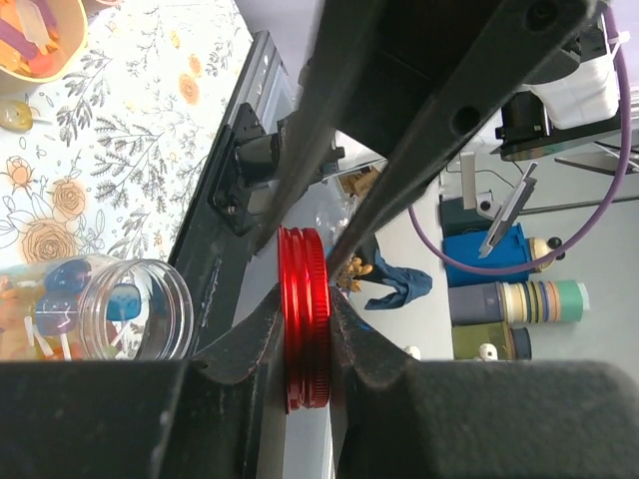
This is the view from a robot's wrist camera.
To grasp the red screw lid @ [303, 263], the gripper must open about 1.2 cm.
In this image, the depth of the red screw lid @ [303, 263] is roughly 12.0 cm.
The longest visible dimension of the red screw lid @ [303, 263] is 5.6 cm.
